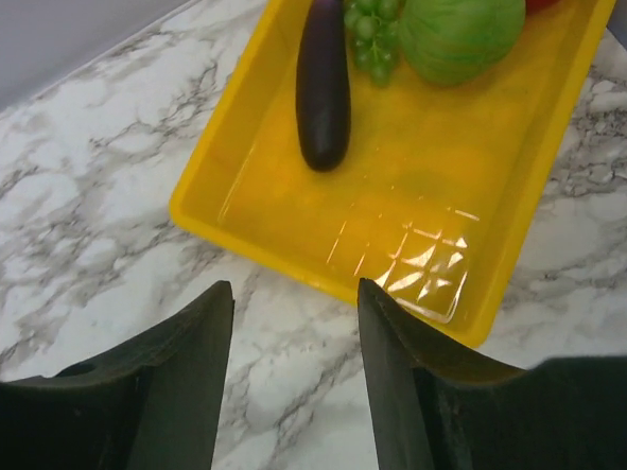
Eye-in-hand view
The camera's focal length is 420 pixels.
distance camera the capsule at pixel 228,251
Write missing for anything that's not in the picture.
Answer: missing
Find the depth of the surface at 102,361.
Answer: Maybe 8.0 cm.
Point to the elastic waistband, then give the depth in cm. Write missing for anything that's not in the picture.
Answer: missing
